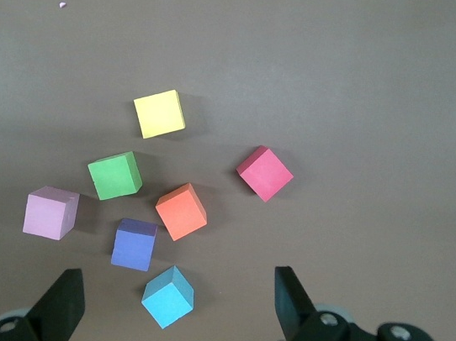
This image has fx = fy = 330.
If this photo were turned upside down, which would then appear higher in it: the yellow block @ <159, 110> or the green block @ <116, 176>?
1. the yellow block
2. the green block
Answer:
2. the green block
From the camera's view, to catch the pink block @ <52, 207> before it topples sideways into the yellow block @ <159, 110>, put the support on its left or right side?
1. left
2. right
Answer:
2. right
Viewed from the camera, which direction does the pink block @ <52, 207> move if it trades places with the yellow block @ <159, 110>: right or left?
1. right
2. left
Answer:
1. right
